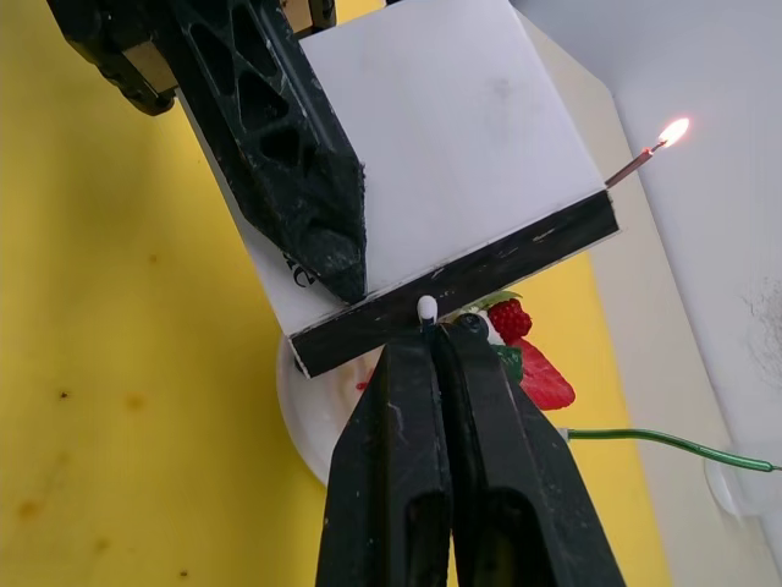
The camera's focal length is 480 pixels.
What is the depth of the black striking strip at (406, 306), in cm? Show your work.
Physical span: about 8.4 cm
Edges: (296, 359), (612, 210)
Span in pixels = sqrt((612 - 296)^2 + (359 - 210)^2) = 349 px
Depth = focal length * physical span / span in pixels = 480 * 8.4 / 349 = 11.6 cm
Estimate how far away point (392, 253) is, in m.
0.111
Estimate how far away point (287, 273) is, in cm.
10.9
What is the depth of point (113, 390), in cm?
17.0
